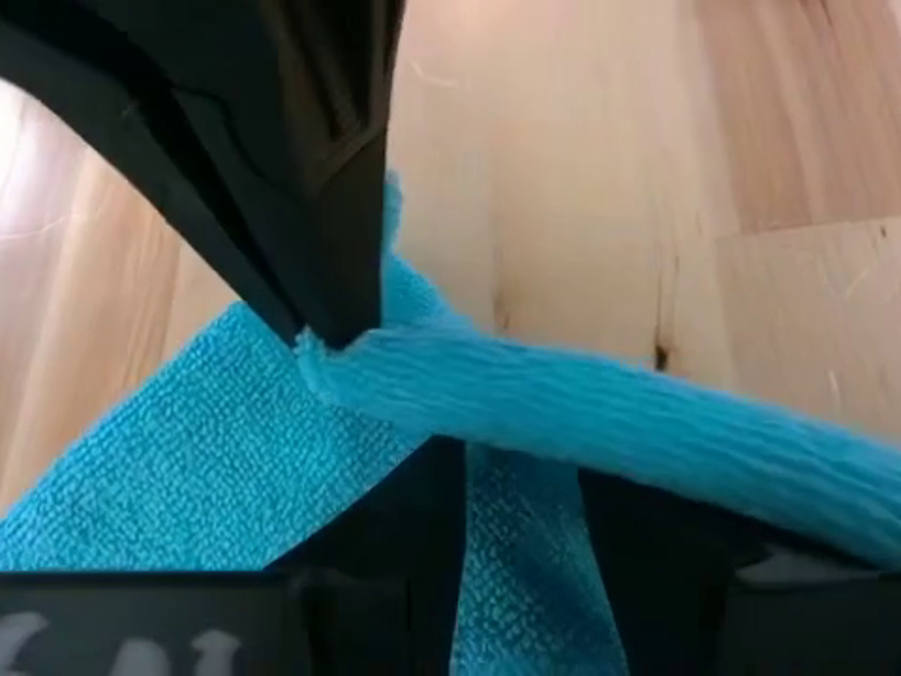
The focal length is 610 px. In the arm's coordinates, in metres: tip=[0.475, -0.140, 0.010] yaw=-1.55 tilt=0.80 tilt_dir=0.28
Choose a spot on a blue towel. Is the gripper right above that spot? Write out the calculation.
Blue towel: at (263, 430)
Spot straight below the gripper: (519, 450)
Gap right in the image ≈ -0.058 m
Gap up in the image ≈ 0.010 m
Image right, in the arm's axes = (cos(yaw), sin(yaw)) = (cos(-1.55), sin(-1.55)) = (0.021, -1.000)
Image up, in the arm's axes = (-sin(yaw), cos(yaw)) = (1.000, 0.021)
Move = gap right * image right + gap up * image up = -0.058 * (0.021, -1.000) + 0.010 * (1.000, 0.021) = (0.009, 0.058) m
Goal = tip + move = (0.475, -0.140) + (0.009, 0.058) = (0.484, -0.082) m
Length of the move = sqrt(0.009^2 + 0.058^2) = 0.059 m
Lined up (within 0.02 m)? 0.059 >= 0.02, so no
